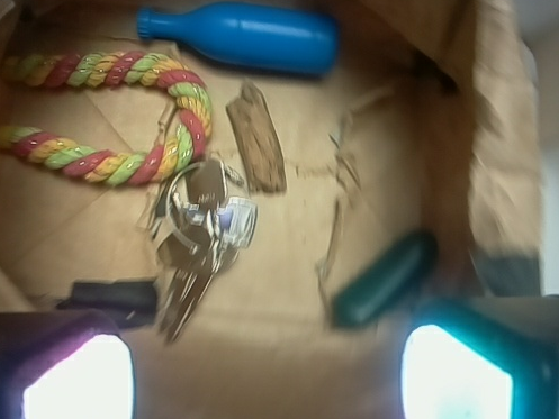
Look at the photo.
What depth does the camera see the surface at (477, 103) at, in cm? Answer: 13.5 cm or so.
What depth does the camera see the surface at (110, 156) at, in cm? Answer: 19.3 cm or so.
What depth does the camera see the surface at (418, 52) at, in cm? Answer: 22.6 cm or so.
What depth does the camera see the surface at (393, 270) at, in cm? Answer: 21.3 cm or so.
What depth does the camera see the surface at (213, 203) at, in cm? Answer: 21.2 cm or so.
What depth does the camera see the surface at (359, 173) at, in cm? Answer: 23.2 cm or so.
